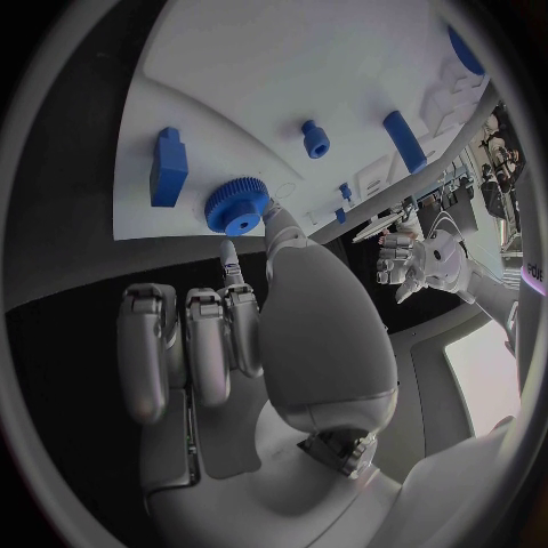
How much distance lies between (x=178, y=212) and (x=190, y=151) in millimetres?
55

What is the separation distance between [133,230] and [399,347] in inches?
126.96

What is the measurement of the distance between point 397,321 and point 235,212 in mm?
3407

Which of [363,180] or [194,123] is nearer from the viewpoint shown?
[194,123]

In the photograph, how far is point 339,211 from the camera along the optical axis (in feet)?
0.917

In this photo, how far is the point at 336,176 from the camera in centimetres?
15.5

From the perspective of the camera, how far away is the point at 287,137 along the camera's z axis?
0.253ft

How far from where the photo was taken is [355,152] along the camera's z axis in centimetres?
11.8

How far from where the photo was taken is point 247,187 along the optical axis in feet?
0.353

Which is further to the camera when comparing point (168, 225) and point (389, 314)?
point (389, 314)

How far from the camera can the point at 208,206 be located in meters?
0.113

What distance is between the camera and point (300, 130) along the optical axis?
2.98 inches

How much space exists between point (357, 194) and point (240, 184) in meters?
0.230

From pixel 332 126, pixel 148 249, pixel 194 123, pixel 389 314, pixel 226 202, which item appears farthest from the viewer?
pixel 389 314

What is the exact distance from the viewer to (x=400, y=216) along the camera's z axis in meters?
1.146

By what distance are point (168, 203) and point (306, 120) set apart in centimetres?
8.2

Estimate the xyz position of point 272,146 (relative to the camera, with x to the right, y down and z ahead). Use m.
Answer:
(0.002, -0.061, 0.081)

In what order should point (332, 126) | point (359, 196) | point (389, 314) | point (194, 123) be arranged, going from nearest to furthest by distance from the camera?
1. point (194, 123)
2. point (332, 126)
3. point (359, 196)
4. point (389, 314)

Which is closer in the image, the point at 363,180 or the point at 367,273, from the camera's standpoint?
the point at 363,180

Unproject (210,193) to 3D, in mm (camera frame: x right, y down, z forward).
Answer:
(-46, -50, 109)

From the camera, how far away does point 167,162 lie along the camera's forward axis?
0.153ft

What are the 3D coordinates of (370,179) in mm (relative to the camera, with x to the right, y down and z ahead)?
(145, -108, 178)

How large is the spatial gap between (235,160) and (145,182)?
6.0 cm
